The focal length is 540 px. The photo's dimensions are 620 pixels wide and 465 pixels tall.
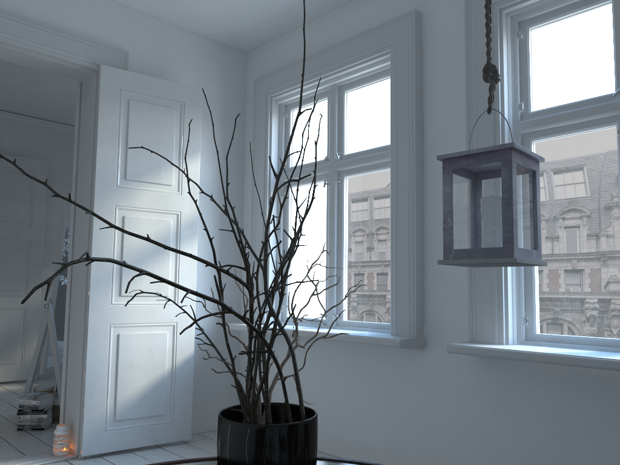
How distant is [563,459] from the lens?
2290 mm

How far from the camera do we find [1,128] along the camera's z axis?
5675 millimetres

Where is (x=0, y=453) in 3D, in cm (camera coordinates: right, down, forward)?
(-183, 125, 319)

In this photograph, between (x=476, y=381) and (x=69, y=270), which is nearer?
(x=476, y=381)

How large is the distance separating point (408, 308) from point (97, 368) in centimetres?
184

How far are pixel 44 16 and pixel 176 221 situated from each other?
1.41 m

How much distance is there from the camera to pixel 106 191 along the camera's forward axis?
3250 millimetres

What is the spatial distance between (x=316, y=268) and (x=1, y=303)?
3755mm

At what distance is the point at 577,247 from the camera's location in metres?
2.39

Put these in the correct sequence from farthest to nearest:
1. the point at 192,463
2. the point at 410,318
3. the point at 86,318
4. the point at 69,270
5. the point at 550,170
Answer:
the point at 69,270 → the point at 86,318 → the point at 410,318 → the point at 550,170 → the point at 192,463

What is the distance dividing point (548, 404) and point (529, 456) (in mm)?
254

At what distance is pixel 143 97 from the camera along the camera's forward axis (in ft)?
11.3

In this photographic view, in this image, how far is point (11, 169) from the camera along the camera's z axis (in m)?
5.62

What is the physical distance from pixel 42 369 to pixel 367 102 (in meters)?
2.96

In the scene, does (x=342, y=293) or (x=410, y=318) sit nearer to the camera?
(x=410, y=318)

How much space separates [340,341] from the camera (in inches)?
116

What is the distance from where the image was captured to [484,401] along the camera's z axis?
256 centimetres

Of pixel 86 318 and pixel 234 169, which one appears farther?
pixel 234 169

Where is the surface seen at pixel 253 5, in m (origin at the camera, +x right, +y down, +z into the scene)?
(-0.37, -1.53, 3.47)

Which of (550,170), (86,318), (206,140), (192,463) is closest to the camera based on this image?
(192,463)

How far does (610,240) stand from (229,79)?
2841mm

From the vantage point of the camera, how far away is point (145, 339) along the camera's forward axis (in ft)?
10.9

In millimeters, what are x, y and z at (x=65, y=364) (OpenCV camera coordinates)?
(-1531, 767, 3364)
